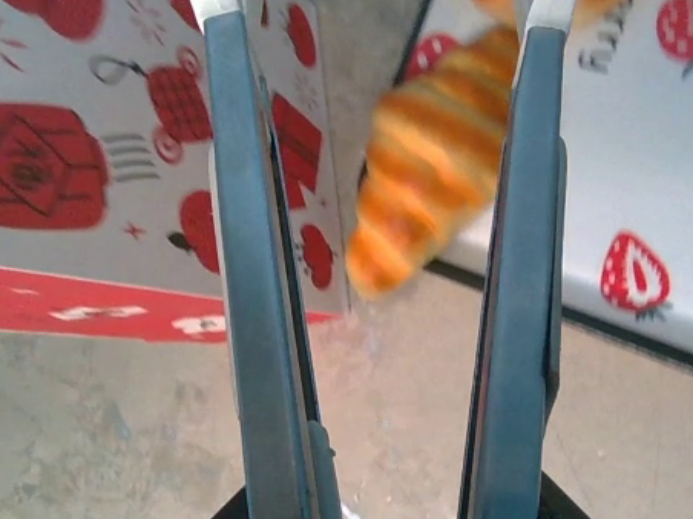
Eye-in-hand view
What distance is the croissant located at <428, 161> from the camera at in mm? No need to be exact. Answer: 286 millimeters.
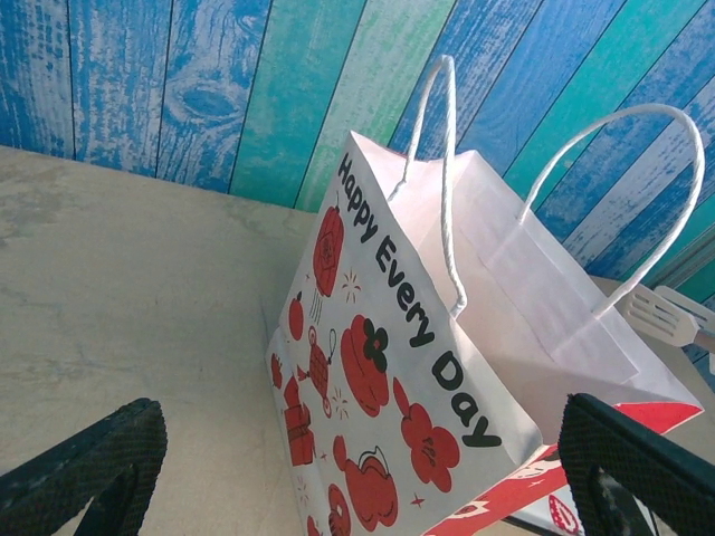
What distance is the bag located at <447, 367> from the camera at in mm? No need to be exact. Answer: 186 millimeters.
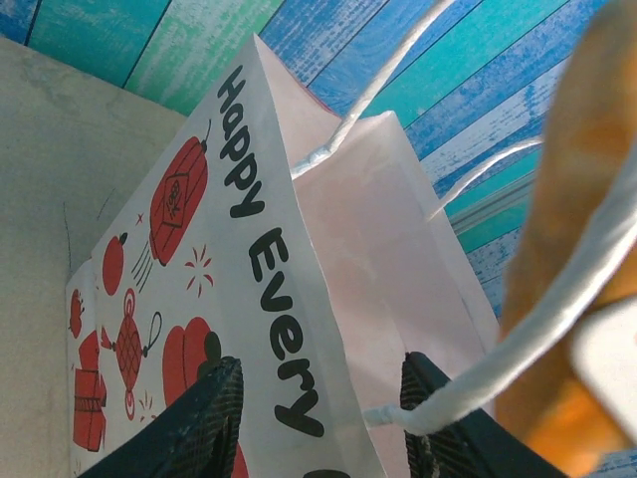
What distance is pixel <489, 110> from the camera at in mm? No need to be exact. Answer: 632 millimeters.
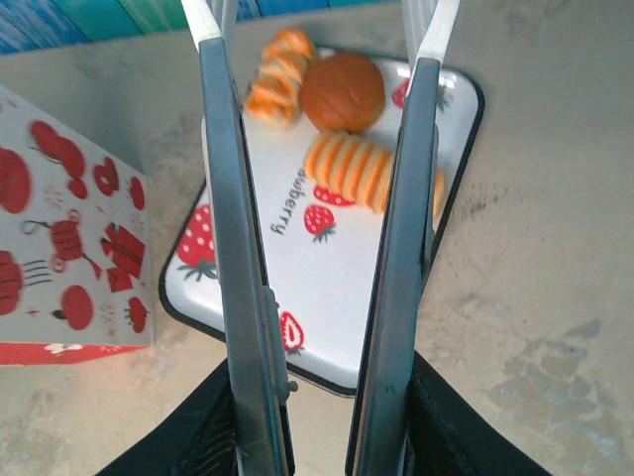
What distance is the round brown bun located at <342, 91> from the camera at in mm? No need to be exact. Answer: 400 millimeters.
